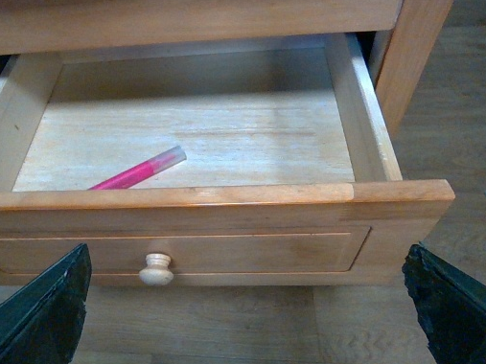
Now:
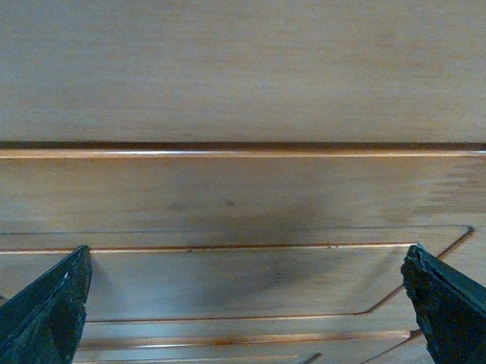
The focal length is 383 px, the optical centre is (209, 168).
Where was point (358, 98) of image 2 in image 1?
[287, 24]
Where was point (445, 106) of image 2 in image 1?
[307, 25]
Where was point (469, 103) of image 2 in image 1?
[312, 24]
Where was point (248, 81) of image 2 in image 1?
[264, 22]
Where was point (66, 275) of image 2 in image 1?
on the gripper
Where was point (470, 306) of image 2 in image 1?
on the gripper
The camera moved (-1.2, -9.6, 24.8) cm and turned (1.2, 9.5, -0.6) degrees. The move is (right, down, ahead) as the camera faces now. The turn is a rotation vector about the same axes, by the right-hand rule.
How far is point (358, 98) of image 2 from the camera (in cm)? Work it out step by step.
Match in image 1: (287, 24)
Lens distortion: small
Without the rotation = (287, 24) rotated by (-1.2, -9.5, 0.6) degrees = (224, 36)
Shift in x = 224 - 358 = -134 px
Pixels from centre = 224 - 209 = 15 px
Depth = (focal length · move right - pixels from centre · move ahead) / shift = (383 · (-1.2) - 15 · 24.8) / (-134) = (-459.6 - 372) / (-134) = -831.6 / (-134) = 6.2 cm
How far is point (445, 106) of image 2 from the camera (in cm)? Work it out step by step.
Match in image 1: (307, 25)
Lens distortion: small
Without the rotation = (307, 25) rotated by (-1.2, -9.5, 0.6) degrees = (242, 39)
Shift in x = 242 - 445 = -203 px
Pixels from centre = 242 - 209 = 33 px
Depth = (focal length · move right - pixels from centre · move ahead) / shift = (383 · (-1.2) - 33 · 24.8) / (-203) = (-459.6 - 818.4) / (-203) = -1278 / (-203) = 6.3 cm
